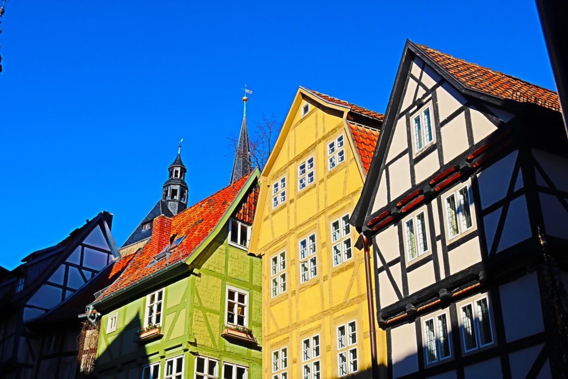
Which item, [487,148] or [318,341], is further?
[318,341]

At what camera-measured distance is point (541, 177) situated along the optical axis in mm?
13312

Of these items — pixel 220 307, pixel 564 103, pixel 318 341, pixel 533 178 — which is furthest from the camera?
pixel 220 307

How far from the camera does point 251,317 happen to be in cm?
2306

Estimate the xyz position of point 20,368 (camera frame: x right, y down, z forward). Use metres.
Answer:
(-11.32, 7.70, 28.69)

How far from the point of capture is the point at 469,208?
14422mm

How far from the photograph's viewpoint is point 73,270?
3219 centimetres

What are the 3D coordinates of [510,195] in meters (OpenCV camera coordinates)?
(4.55, 0.12, 13.41)

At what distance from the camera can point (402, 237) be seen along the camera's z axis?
16.5m

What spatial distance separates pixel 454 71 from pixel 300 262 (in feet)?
24.8

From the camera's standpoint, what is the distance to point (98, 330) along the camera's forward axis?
83.3ft

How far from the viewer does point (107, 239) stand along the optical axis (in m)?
34.1

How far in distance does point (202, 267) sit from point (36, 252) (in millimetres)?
14127

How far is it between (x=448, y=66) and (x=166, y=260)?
40.0 feet

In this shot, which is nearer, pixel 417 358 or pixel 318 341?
pixel 417 358

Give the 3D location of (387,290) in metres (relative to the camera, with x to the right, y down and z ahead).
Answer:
(2.57, 2.49, 16.53)

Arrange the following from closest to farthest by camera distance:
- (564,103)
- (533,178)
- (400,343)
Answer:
(564,103) < (533,178) < (400,343)

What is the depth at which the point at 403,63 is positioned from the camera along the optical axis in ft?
58.7

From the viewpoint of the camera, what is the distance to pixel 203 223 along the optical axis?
984 inches

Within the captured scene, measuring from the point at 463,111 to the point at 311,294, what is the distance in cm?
720

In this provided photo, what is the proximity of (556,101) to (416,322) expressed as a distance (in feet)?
20.7

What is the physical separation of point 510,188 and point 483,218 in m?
0.87

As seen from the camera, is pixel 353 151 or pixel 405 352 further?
pixel 353 151
